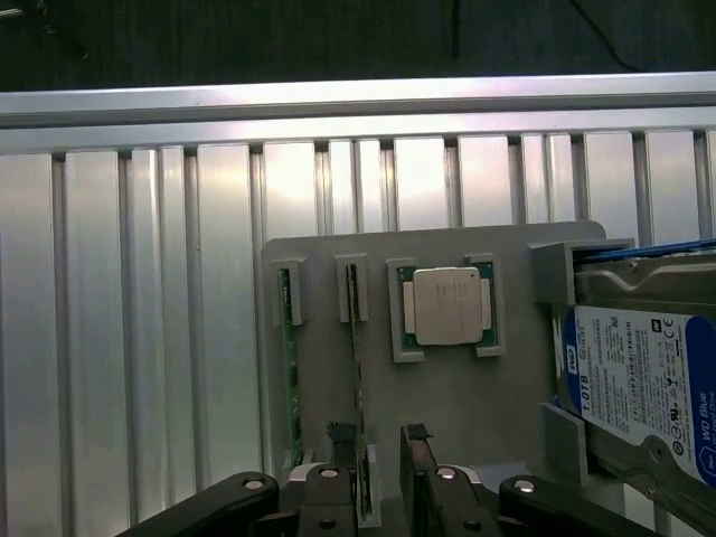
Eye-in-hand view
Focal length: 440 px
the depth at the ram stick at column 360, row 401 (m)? 0.252 meters
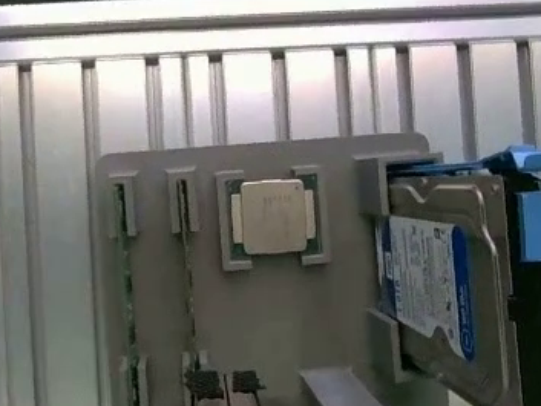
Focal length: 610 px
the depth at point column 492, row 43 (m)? 0.404 meters
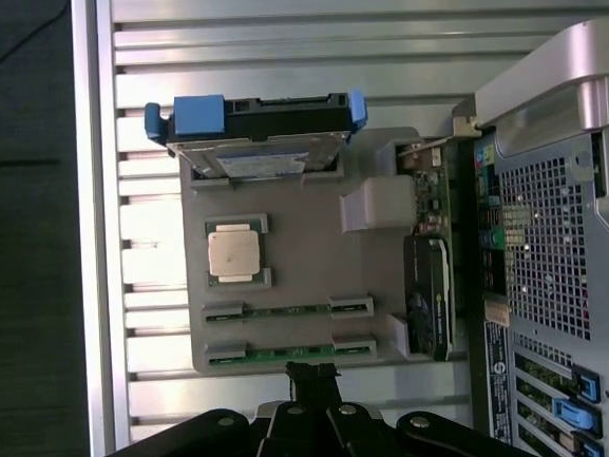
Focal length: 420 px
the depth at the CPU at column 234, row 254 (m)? 0.354 meters
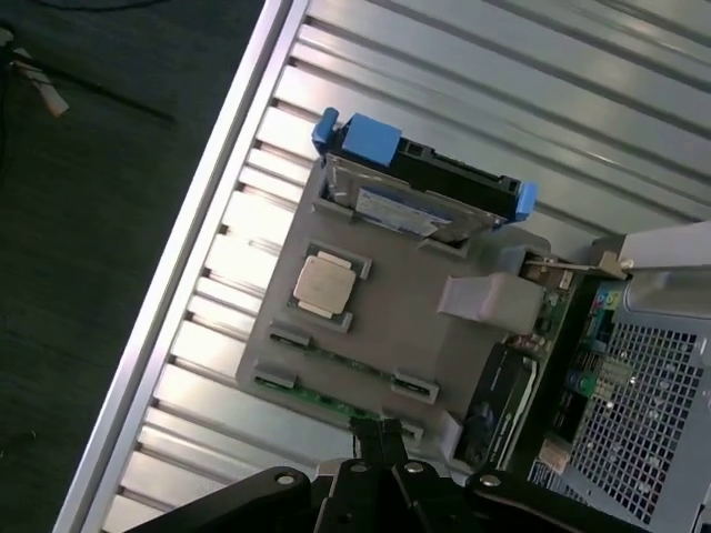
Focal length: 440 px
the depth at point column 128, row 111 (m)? 1.236 meters
